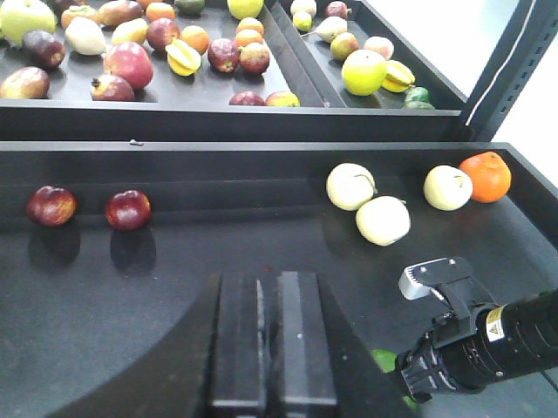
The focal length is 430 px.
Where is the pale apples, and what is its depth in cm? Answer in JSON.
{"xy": [350, 185], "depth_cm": 71.1}
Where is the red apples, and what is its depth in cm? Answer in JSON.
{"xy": [127, 210], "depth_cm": 60.7}
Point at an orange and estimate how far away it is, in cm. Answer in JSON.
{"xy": [487, 174], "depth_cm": 78.3}
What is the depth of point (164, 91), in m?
0.941
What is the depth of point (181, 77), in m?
0.994
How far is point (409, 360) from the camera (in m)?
0.436
